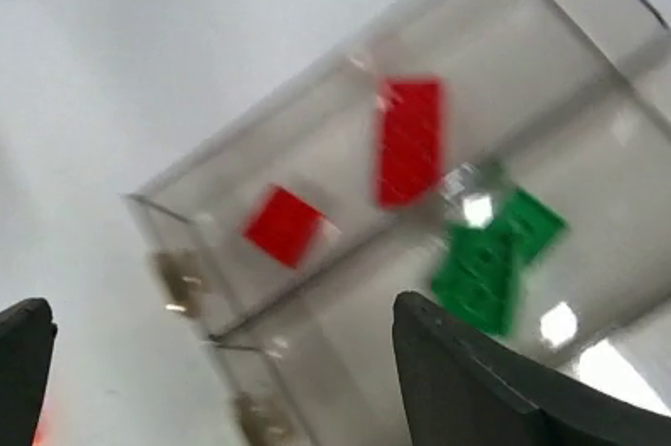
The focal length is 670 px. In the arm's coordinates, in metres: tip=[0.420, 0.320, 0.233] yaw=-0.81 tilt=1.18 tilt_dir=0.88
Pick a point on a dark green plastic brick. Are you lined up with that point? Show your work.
Dark green plastic brick: at (536, 227)
Spot straight below the gripper: (346, 370)
Offset right in the picture: about 0.093 m
Offset up in the picture: about 0.060 m
Picture right, in the arm's axes = (cos(yaw), sin(yaw)) = (cos(-0.81), sin(-0.81)) = (0.689, -0.724)
Picture up, in the arm's axes = (-sin(yaw), cos(yaw)) = (0.724, 0.689)
Move = offset right * picture right + offset up * picture up = 0.093 * (0.689, -0.724) + 0.060 * (0.724, 0.689) = (0.108, -0.026) m
Goal = tip + move = (0.420, 0.320) + (0.108, -0.026) = (0.528, 0.294) m
Length of the move = sqrt(0.108^2 + (-0.026)^2) = 0.111 m
Lined up (within 0.02 m)? 0.111 >= 0.02, so no
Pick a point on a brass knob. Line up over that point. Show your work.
Brass knob: at (262, 421)
Spot straight below the gripper: (346, 370)
Offset right in the picture: about -0.032 m
Offset up in the picture: about -0.023 m
Picture right, in the arm's axes = (cos(yaw), sin(yaw)) = (cos(-0.81), sin(-0.81)) = (0.689, -0.724)
Picture up, in the arm's axes = (-sin(yaw), cos(yaw)) = (0.724, 0.689)
Move = offset right * picture right + offset up * picture up = -0.032 * (0.689, -0.724) + (-0.023) * (0.724, 0.689) = (-0.039, 0.007) m
Goal = tip + move = (0.420, 0.320) + (-0.039, 0.007) = (0.381, 0.327) m
Length of the move = sqrt((-0.039)^2 + 0.007^2) = 0.040 m
Lined up before moving (within 0.02 m)? 0.040 >= 0.02, so no
